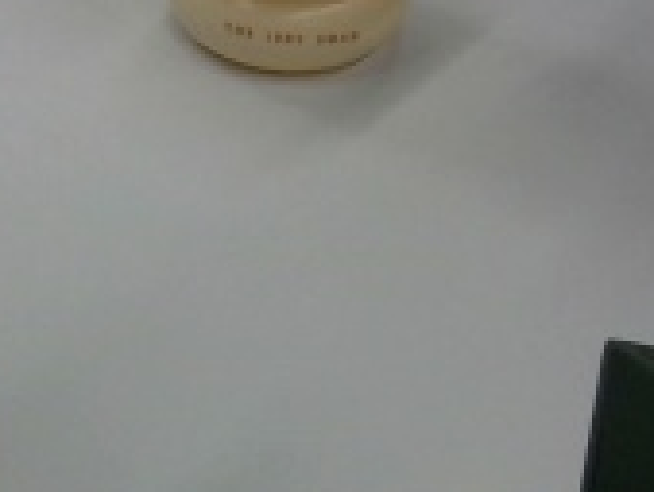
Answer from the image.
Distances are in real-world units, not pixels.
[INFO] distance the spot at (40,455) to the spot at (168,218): 10.2 centimetres
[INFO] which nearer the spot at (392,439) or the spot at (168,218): The spot at (392,439)
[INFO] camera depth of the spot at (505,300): 28.7 centimetres
